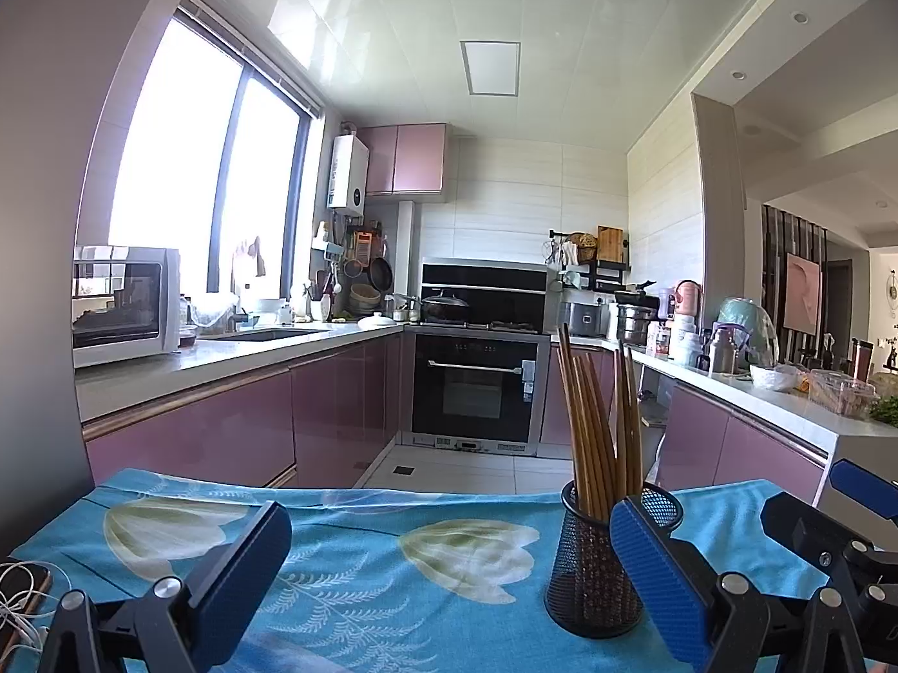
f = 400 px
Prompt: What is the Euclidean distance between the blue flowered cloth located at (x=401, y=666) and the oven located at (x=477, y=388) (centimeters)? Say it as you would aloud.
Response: Two hundred thirty centimetres

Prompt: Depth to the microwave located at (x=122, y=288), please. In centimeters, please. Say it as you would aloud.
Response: Sixty centimetres

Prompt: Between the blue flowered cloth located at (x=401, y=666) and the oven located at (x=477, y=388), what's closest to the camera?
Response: The blue flowered cloth

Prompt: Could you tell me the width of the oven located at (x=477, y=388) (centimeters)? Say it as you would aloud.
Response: Eighty-nine centimetres

